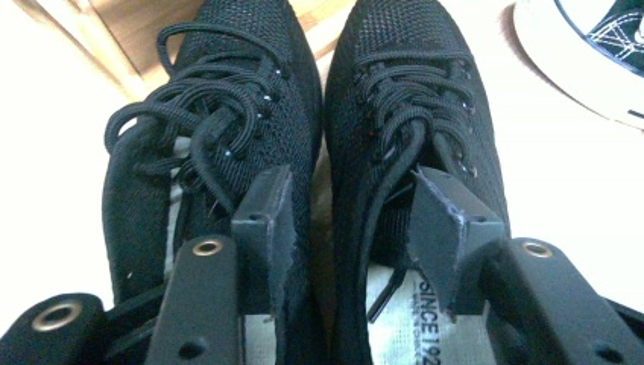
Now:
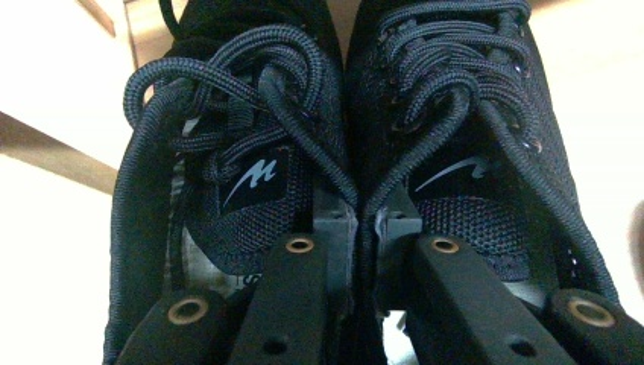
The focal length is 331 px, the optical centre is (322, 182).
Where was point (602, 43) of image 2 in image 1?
out of view
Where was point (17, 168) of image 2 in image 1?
[54, 38]
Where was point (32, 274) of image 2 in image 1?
[60, 202]
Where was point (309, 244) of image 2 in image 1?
on the gripper
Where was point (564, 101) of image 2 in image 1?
out of view
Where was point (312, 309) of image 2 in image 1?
on the gripper
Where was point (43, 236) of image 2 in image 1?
[60, 172]
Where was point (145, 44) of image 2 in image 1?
[107, 12]
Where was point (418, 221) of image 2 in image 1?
on the gripper
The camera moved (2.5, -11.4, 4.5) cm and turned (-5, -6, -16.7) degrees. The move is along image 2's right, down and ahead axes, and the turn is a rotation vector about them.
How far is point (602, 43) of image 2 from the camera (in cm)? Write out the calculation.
Same point in image 1: out of view, so can't triangulate
Estimated depth ≈ 20.9 cm
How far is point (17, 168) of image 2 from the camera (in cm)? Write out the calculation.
Same point in image 1: (54, 38)
Lens distortion: small
Without the rotation = (54, 38) rotated by (5, 6, 16.7) degrees = (149, -52)
Shift in y = -52 - 168 = -220 px
Pixels from centre = -52 - 182 = -234 px
Depth = (focal length * move down - pixels from centre * move ahead) / shift = (331 * (-11.4) - (-234) * 4.5) / (-220) = (-3773.4 - (-1053)) / (-220) = -2720.4 / (-220) = 12.4 cm
